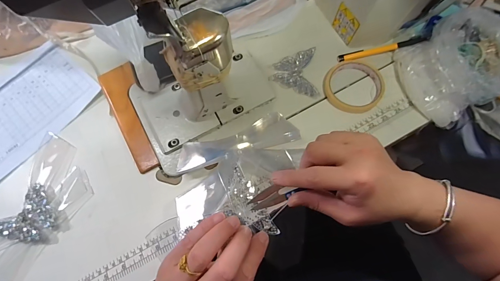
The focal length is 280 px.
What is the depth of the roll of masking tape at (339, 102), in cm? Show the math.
Edges: (322, 87), (385, 87)
Actual size ≈ 10.1 cm
Size in the image = 385 - 322 = 63 px
Distance from the camera = focal length * actual size / size in the image = 280 * 10.1 / 63 = 44.9 cm
